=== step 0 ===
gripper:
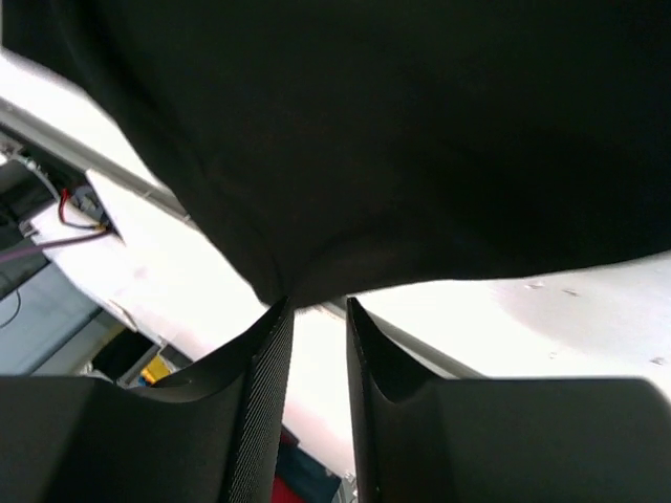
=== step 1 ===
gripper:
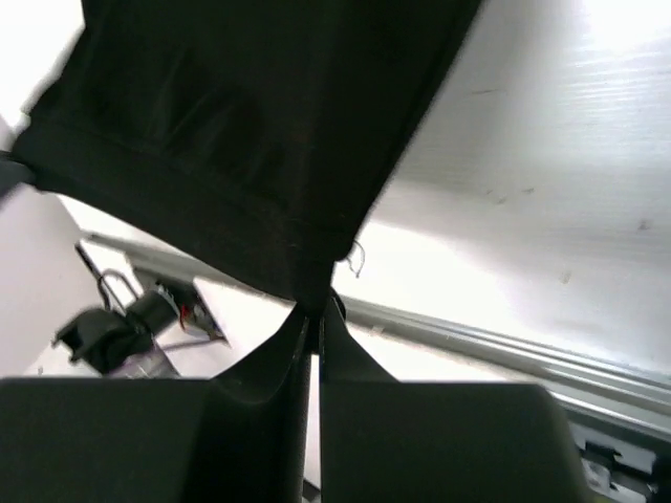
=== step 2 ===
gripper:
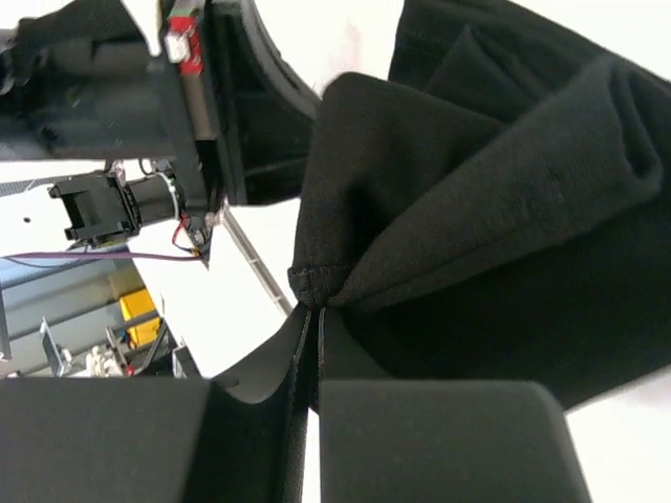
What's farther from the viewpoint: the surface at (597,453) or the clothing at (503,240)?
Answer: the surface at (597,453)
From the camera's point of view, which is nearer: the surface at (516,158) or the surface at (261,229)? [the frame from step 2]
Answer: the surface at (516,158)
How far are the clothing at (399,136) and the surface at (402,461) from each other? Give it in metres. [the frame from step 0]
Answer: around 0.147 m
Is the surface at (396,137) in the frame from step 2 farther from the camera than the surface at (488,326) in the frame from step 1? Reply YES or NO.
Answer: NO
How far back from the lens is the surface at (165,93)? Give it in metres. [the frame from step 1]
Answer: around 0.269 m
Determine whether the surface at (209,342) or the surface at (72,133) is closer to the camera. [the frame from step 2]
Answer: the surface at (72,133)
